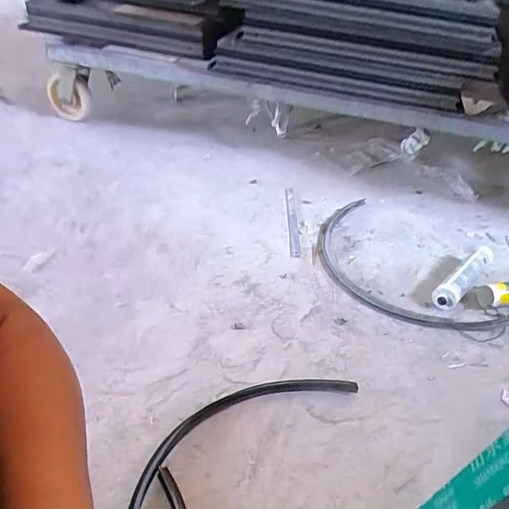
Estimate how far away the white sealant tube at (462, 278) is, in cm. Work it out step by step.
Edge pixels: (436, 306), (492, 250)
Actual span ≈ 16.8 cm
Span in pixels = sqrt((492 - 436)^2 + (306 - 250)^2) = 79 px
Focal length ≈ 480 px
Depth = focal length * actual span / span in pixels = 480 * 16.8 / 79 = 102.1 cm
